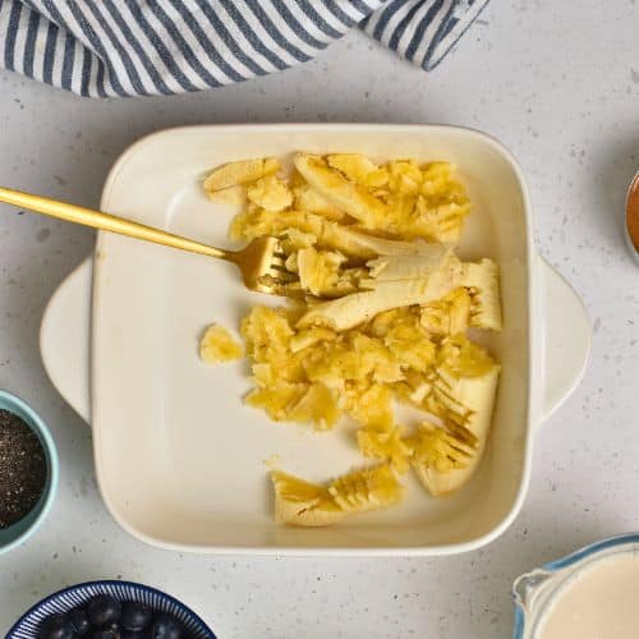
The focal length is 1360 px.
Q1. I need the width of the square white baking dish. [metres] Tell me briefly.
A1. Approximately 0.276 m.

Q2. How long is the banana piece at [387, 294] physically (metres)? Tell me briefly.
A2. Estimated 0.085 m.

